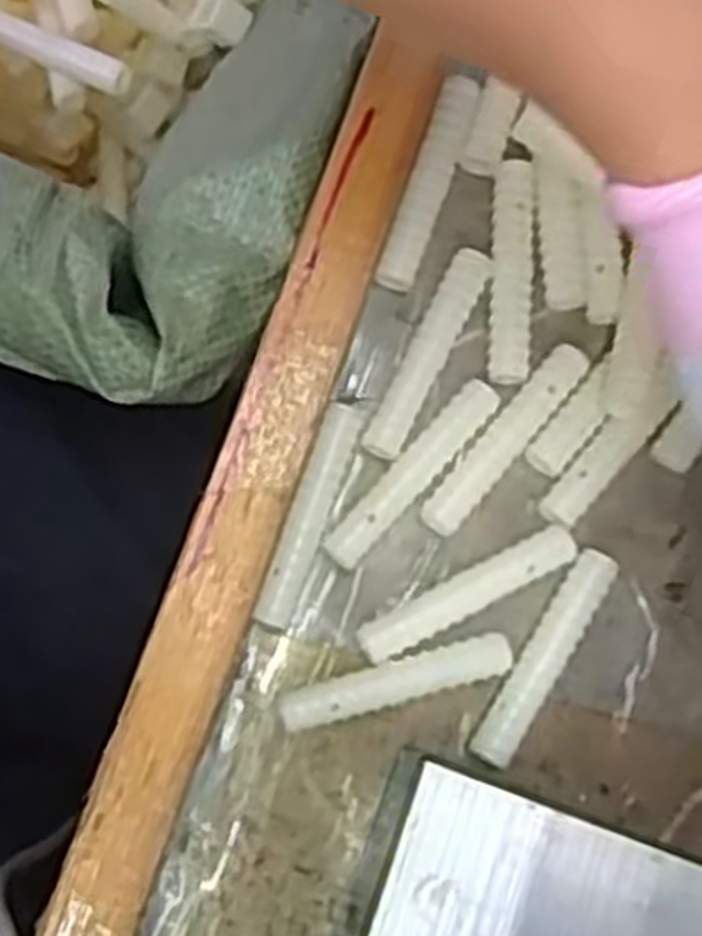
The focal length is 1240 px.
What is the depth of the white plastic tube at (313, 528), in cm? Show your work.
Endpoints: (350, 404), (267, 627)
Real size ≈ 8.1 cm
Size in pixels = √((350 - 267)² + (627 - 404)²) = 238 px
Distance = focal length × real size / size in pixels = 1240 × 8.1 / 238 = 42.2 cm
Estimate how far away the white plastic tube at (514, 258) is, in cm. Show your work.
Endpoints: (515, 158), (508, 386)
Real size ≈ 8.1 cm
Size in pixels = √((515 - 508)² + (386 - 158)²) = 228 px
Distance = focal length × real size / size in pixels = 1240 × 8.1 / 228 = 44.1 cm
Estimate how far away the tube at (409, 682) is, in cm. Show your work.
Endpoints: (279, 715), (510, 649)
Real size ≈ 7.9 cm
Size in pixels = √((510 - 279)² + (715 - 649)²) = 240 px
Distance = focal length × real size / size in pixels = 1240 × 7.9 / 240 = 40.8 cm
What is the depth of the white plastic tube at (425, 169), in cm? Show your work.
Endpoints: (467, 76), (390, 289)
Real size ≈ 8.1 cm
Size in pixels = √((467 - 390)² + (289 - 76)²) = 226 px
Distance = focal length × real size / size in pixels = 1240 × 8.1 / 226 = 44.4 cm
